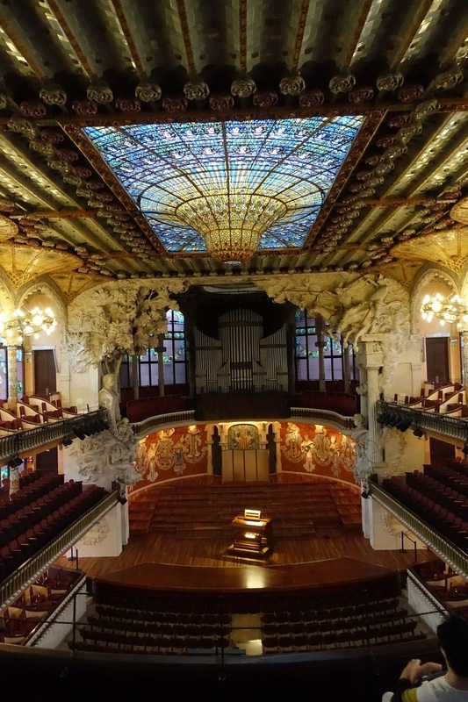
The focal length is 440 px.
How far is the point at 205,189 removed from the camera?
7.64 metres

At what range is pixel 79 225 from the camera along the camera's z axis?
386 inches

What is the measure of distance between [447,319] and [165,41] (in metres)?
9.91

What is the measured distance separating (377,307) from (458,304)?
12.2 ft

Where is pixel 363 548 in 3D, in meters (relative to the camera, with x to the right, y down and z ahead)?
(4.50, 6.91, 15.50)

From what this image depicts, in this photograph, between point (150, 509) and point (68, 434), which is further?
point (150, 509)

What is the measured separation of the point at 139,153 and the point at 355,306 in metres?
10.6

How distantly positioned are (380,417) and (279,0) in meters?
13.2

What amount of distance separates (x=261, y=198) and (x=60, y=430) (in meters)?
9.00

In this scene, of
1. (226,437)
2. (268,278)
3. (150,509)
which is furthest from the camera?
(226,437)

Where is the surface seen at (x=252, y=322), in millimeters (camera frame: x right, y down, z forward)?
(887, -1372, 21359)

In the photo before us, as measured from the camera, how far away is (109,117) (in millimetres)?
5109

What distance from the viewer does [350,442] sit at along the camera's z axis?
20125 mm

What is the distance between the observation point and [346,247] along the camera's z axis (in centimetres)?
1220

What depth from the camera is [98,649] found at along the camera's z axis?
962 cm

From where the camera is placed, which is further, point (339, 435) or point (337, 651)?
point (339, 435)

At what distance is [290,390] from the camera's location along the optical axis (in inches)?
830

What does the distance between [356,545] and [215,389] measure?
29.4 ft

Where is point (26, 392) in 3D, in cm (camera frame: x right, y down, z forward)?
(-899, 181, 1927)

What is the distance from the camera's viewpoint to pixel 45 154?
20.8 ft

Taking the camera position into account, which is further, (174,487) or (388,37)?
(174,487)

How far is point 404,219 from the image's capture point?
10359mm

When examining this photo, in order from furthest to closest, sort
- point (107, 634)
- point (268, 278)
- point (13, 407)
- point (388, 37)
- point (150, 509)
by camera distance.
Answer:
1. point (150, 509)
2. point (268, 278)
3. point (13, 407)
4. point (107, 634)
5. point (388, 37)
